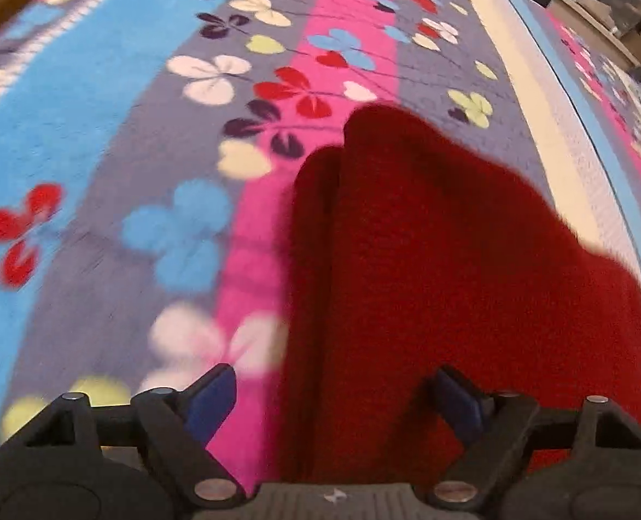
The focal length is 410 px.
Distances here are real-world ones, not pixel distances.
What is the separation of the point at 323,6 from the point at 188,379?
0.44 metres

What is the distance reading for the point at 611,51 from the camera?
4.942 ft

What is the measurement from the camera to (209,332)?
201mm

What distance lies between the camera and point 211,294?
212 millimetres

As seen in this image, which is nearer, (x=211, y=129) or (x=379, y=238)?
(x=379, y=238)

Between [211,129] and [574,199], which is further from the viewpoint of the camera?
[574,199]

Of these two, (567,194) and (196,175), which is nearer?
(196,175)

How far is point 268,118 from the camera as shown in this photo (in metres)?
0.29

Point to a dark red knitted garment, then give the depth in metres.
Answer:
(437,278), 0.173 metres

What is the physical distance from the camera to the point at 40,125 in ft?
0.70

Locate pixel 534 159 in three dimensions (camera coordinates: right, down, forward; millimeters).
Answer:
(254, -123, 430)

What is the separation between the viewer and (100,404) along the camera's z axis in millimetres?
163

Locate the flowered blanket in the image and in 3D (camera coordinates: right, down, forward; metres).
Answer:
(92, 169), at (-0.139, -0.056, 0.217)

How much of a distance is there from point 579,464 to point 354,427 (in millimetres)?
95

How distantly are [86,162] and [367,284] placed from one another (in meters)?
0.19

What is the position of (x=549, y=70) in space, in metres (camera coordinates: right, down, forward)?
(0.463, -0.394, 0.673)

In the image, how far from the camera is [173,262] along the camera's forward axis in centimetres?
21.2

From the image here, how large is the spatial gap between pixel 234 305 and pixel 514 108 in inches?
18.39

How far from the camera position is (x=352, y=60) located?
38.1cm
